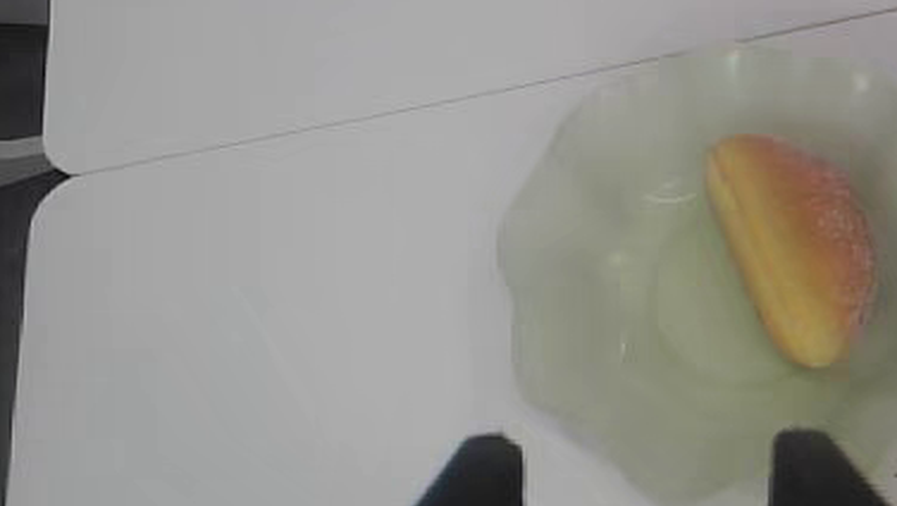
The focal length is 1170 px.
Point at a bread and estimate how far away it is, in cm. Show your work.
Position in the image: (788, 211)
Endpoints: (755, 136), (847, 351)
Size in the image = sqrt((847 - 755)^2 + (351 - 136)^2) = 234 px
Actual size ≈ 10.7 cm
Depth = focal length * actual size / size in the image = 1170 * 10.7 / 234 = 53.5 cm
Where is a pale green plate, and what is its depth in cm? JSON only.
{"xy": [645, 349], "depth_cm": 56.0}
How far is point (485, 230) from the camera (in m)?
0.610
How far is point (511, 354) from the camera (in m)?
0.579
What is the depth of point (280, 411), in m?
0.586
